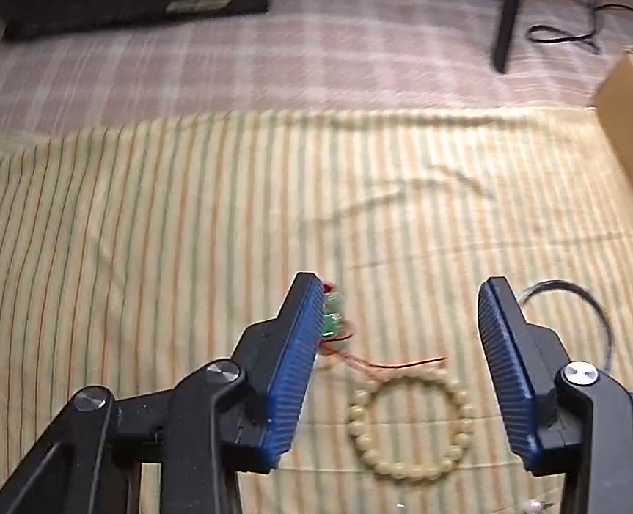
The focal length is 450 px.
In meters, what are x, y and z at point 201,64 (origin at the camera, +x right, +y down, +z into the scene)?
(-0.082, -0.126, 0.281)

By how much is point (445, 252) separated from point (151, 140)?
18.2cm

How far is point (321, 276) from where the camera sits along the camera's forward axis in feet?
0.757

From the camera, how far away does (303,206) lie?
24.4 centimetres

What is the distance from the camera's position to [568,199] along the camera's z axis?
0.260m

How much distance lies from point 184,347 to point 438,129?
20.0 cm

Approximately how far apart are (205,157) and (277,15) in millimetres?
142

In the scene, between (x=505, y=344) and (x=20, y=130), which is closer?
(x=505, y=344)

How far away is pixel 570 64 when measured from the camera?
326mm

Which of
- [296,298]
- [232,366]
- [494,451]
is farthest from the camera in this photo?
[494,451]

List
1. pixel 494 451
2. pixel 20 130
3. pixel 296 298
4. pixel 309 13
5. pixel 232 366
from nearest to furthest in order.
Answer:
pixel 232 366
pixel 296 298
pixel 494 451
pixel 20 130
pixel 309 13

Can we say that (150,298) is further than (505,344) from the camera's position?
Yes

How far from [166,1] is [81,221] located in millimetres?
172

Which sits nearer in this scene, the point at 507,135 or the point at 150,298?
the point at 150,298

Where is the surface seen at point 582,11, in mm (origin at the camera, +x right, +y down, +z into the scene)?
(278, -255, 366)

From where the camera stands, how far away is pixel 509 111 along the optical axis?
28.1 centimetres

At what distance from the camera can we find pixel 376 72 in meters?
0.292

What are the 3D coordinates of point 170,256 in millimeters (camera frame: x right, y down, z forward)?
(-76, 2, 226)

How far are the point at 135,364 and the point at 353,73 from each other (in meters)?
0.227

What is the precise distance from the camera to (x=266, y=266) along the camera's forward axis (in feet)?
0.753

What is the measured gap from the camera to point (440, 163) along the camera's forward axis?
26.1 cm

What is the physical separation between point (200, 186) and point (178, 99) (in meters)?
0.069

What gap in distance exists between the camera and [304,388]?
0.097 meters
